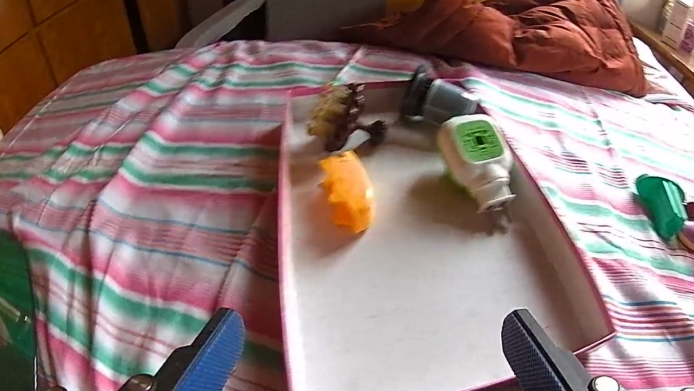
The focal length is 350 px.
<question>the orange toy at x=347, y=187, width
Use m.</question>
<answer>About 0.032 m.</answer>
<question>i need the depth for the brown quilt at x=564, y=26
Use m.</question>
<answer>Somewhere near 0.444 m.</answer>
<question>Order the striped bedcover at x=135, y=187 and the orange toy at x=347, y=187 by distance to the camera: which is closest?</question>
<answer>Should be the orange toy.</answer>
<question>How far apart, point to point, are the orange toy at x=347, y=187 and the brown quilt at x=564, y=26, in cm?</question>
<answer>About 48.3 cm, straight-line.</answer>
